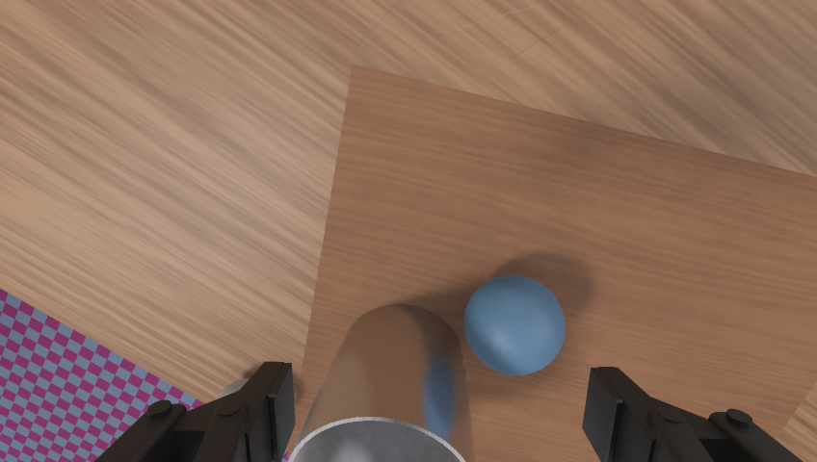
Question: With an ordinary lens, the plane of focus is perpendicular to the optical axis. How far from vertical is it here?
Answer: 70 degrees

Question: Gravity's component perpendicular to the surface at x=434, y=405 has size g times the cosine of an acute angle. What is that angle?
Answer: 89 degrees

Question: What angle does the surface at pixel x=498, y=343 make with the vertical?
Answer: 66 degrees

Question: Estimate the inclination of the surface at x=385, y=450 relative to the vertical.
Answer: 2 degrees

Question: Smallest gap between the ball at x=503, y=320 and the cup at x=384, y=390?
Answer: 12mm

